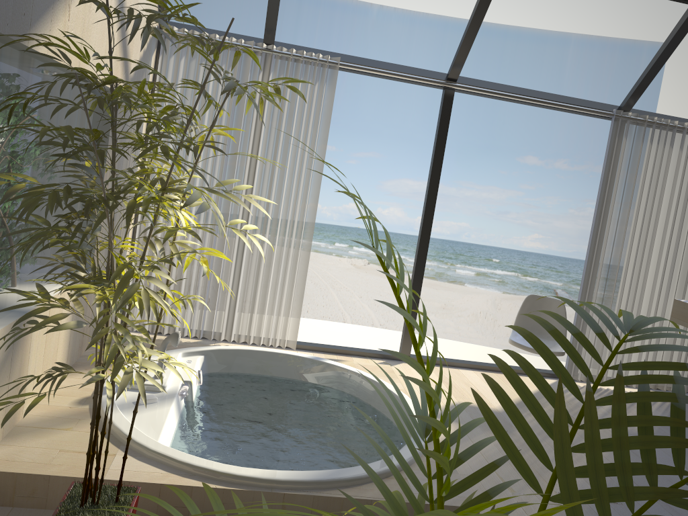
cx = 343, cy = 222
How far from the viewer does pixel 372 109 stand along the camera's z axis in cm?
1455

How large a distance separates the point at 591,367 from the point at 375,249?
456cm

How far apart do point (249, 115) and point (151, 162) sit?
2.33 meters

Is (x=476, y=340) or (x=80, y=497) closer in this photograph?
(x=80, y=497)

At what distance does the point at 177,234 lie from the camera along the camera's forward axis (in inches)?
70.9

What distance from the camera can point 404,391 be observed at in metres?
3.45

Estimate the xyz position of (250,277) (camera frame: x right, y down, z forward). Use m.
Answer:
(-0.66, 0.39, 4.16)

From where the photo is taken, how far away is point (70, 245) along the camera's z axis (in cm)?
155

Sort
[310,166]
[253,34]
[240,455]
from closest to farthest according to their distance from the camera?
[240,455], [310,166], [253,34]

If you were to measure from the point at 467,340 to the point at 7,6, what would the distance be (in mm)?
14219

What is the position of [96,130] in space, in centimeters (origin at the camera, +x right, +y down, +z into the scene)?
(-57, -21, 137)

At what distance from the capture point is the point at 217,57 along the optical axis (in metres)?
1.63

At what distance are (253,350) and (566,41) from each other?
13106mm

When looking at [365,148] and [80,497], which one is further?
[365,148]

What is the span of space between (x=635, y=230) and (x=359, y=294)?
10733 mm

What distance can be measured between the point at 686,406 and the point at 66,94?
4.64 m

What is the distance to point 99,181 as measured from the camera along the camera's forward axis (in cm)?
315

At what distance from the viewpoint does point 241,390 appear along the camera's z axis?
11.0 feet

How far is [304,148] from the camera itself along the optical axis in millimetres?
4101

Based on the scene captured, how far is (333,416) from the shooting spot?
3194 millimetres

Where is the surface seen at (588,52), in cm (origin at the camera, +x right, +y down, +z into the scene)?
(581, -403, 1414)

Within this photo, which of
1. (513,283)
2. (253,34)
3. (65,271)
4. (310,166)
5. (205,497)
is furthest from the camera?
(513,283)

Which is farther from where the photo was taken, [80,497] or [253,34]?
[253,34]
